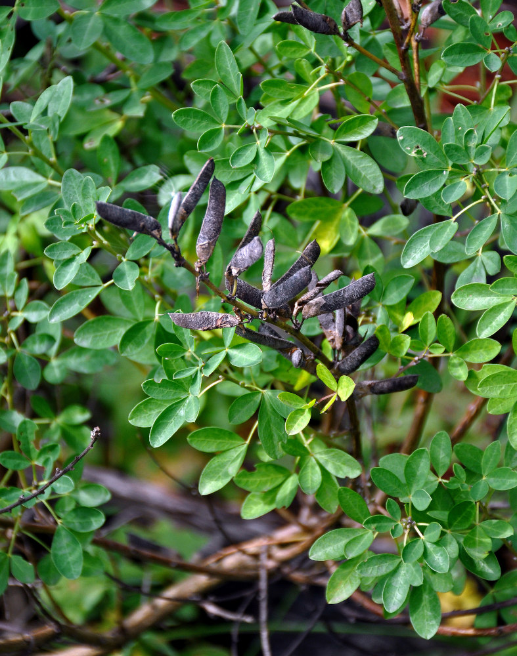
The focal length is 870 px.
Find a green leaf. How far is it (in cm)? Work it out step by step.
Location: (213, 439)
Endpoints: (186, 439), (243, 440)
Size in the image = sqrt((243 - 186)**2 + (440 - 439)**2) = 57 px
Actual size ~ 2.6 cm
Distance = focal length * actual size / size in the image = 870 * 2.6 / 57 = 39.7 cm
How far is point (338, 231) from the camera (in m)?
0.451
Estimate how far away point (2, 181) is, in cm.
45.2
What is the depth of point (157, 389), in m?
0.369
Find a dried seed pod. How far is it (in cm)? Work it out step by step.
Location: (211, 222)
Endpoints: (198, 267), (221, 182)
Size in the image = sqrt((221 - 198)**2 + (267 - 182)**2) = 88 px
Actual size ~ 3.4 cm
Distance = focal length * actual size / size in the image = 870 * 3.4 / 88 = 33.6 cm
